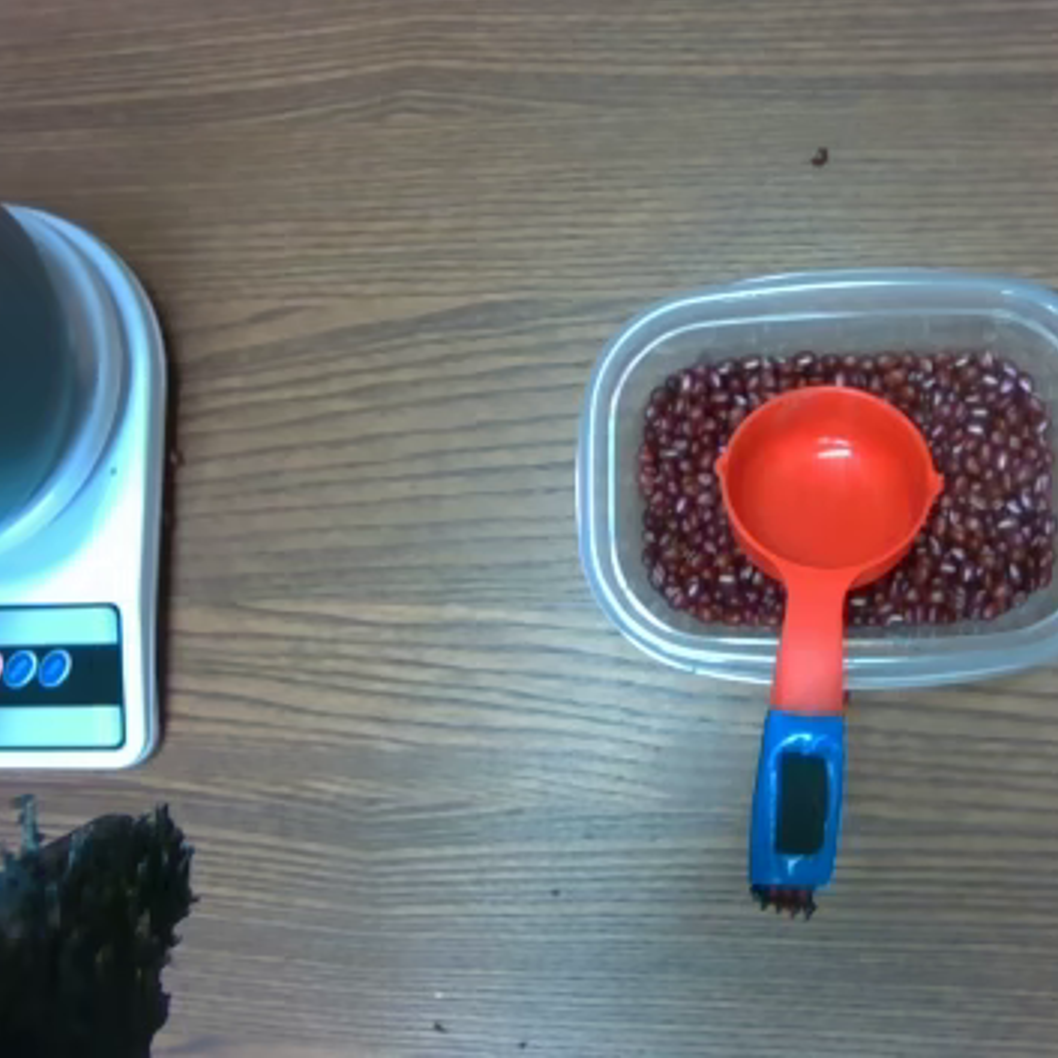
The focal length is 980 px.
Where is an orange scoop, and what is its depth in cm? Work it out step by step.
Location: (831, 484)
Edge pixels: (727, 508), (880, 577)
Size in the image = sqrt((880 - 727)**2 + (577 - 508)**2) = 168 px
Actual size ~ 5.3 cm
Depth = focal length * actual size / size in the image = 980 * 5.3 / 168 = 30.9 cm
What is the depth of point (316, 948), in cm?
36.0
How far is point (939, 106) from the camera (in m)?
0.37
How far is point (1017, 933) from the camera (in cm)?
33.1
